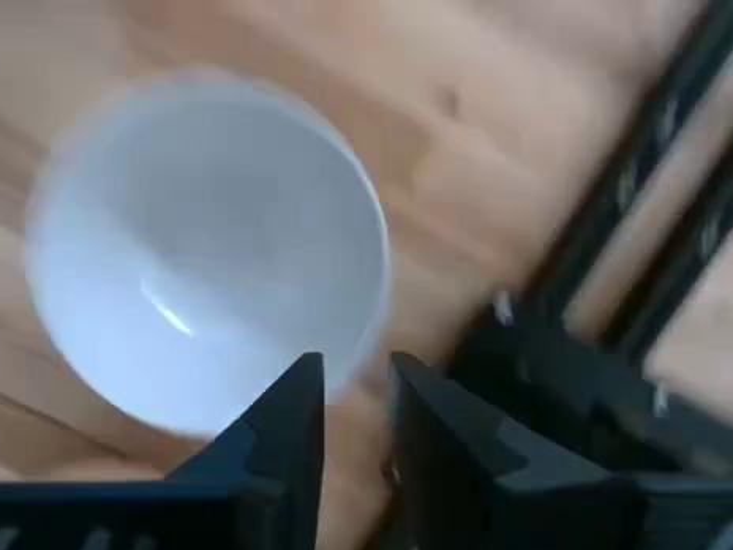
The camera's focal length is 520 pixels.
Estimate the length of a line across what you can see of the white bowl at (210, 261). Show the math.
True span ≈ 15.2 cm
Edges: (36, 300), (377, 201)
Span in pixels = √((377 − 36)² + (300 − 201)²) = 355 px
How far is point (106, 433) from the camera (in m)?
0.311
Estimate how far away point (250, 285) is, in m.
0.282
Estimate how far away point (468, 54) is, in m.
0.278
